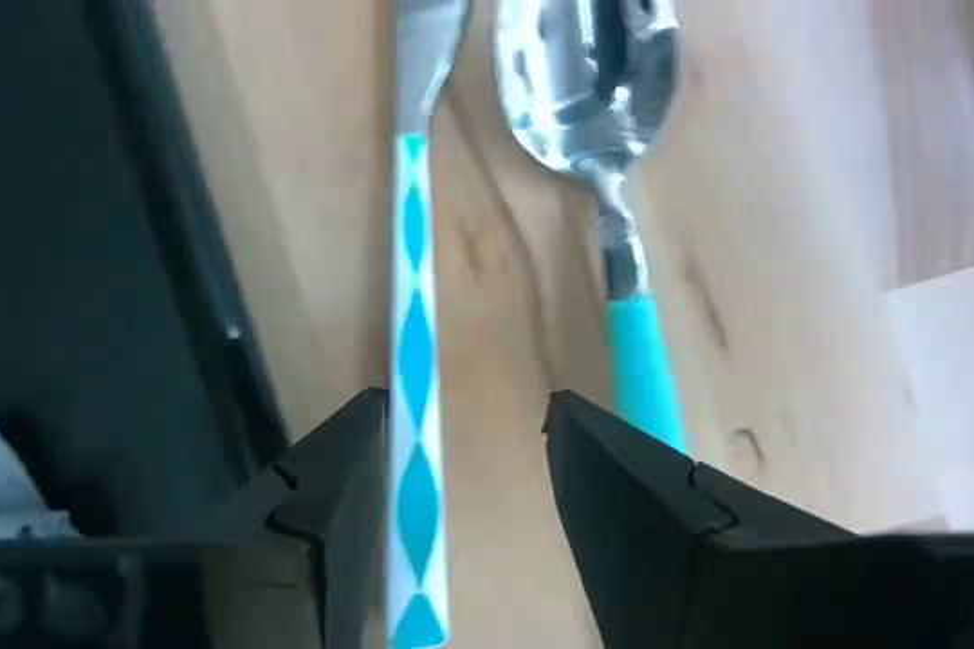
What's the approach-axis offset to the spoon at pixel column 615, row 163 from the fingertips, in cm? 4 centimetres
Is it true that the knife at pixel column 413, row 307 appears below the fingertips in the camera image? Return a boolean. false
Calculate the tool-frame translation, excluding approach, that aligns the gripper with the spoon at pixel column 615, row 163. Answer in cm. right 3 centimetres / up 4 centimetres
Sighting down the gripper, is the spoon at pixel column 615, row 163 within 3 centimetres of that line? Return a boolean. false
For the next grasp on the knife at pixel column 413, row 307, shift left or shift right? left
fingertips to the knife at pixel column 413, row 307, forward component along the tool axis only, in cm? 3 centimetres
